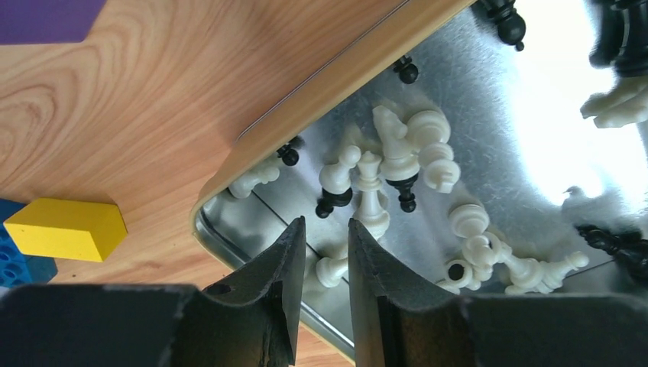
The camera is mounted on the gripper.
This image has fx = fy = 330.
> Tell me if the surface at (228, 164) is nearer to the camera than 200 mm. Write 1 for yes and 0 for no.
1
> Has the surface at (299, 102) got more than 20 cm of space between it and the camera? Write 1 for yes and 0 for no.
0
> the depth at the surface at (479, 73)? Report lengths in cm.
The depth is 13.9 cm.
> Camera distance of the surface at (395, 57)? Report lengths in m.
0.087 m, roughly.
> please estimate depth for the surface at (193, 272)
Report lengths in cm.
Looks like 22.9 cm.
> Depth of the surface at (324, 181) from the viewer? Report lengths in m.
It's roughly 0.157 m from the lens.
